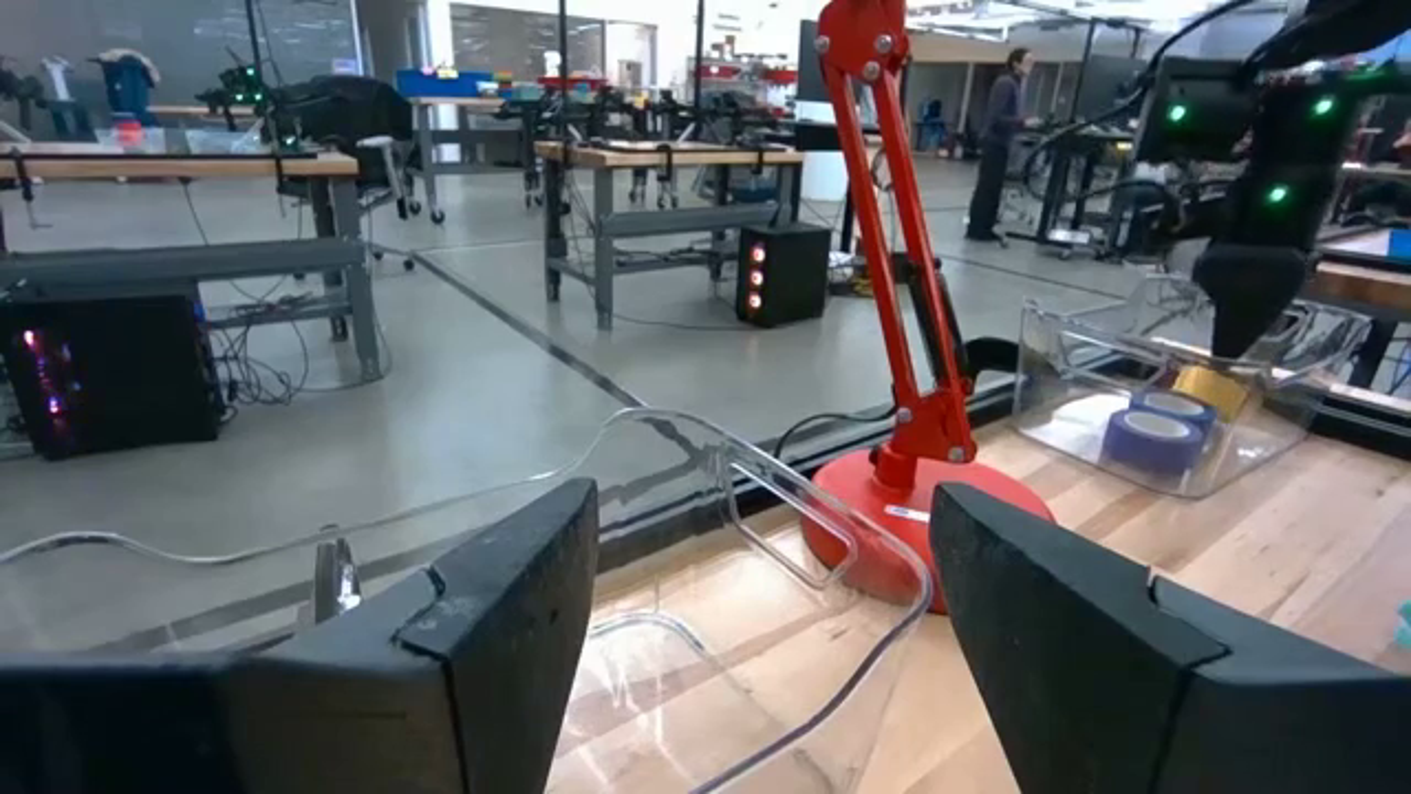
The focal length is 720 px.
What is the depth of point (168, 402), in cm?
229.2
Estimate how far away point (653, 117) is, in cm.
350.8
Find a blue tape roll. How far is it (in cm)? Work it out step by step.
Position in the image: (1154, 442)
Edge pixels: (1143, 471), (1162, 415)
Apparent span = √((1162 − 1143)² + (471 − 415)²) = 59 px
True span ≈ 4.5 cm
Depth = focal length × true span / apparent span = 720 × 4.5 / 59 = 54.9 cm
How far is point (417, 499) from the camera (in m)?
2.10
